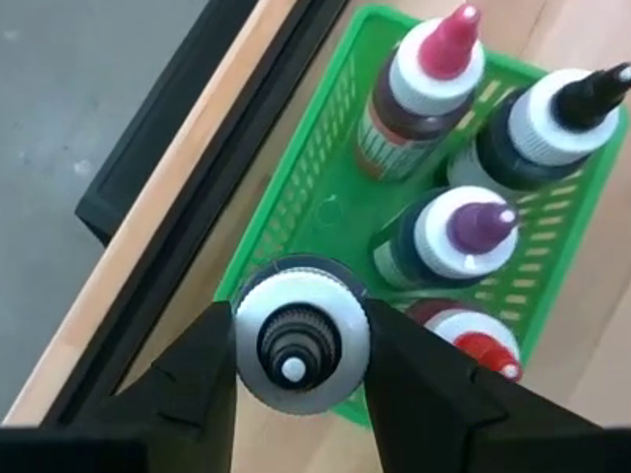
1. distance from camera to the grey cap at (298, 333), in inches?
about 3.5 inches
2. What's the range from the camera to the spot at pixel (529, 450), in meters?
about 0.054 meters
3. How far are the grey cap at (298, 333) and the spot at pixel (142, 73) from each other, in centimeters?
about 115.1 centimeters
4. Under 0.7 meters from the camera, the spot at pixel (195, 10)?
no
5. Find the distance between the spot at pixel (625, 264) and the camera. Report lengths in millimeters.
about 256 millimeters
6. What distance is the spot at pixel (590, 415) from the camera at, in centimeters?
about 24.7 centimeters
